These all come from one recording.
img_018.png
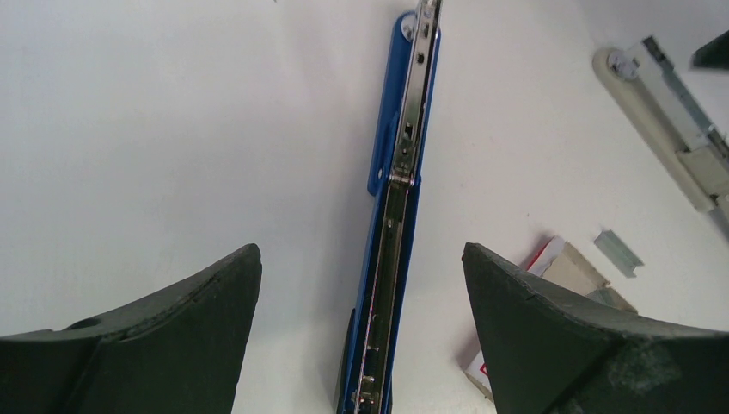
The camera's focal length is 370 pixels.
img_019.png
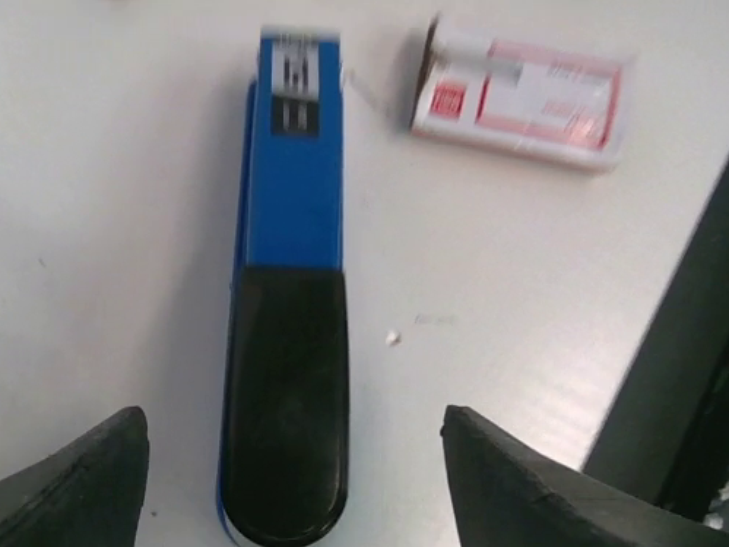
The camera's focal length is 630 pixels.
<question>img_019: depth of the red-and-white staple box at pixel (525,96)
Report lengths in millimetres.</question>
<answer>202</answer>
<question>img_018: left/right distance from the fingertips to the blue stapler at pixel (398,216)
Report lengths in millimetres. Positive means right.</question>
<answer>+20</answer>
